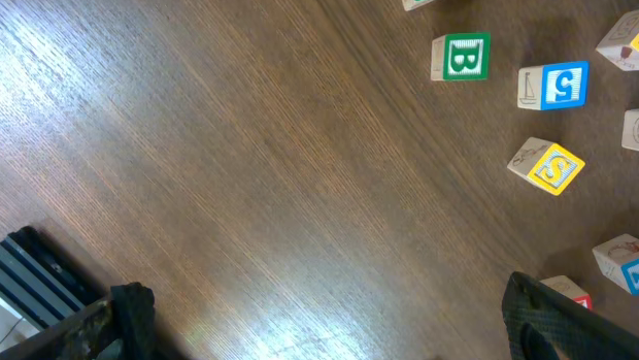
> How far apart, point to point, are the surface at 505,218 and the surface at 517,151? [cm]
5.9
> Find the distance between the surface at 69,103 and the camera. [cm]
27.7
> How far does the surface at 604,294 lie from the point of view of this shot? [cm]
30.3
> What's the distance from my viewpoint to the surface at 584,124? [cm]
26.5
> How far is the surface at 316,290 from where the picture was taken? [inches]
12.4
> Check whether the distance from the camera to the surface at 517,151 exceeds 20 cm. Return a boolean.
true
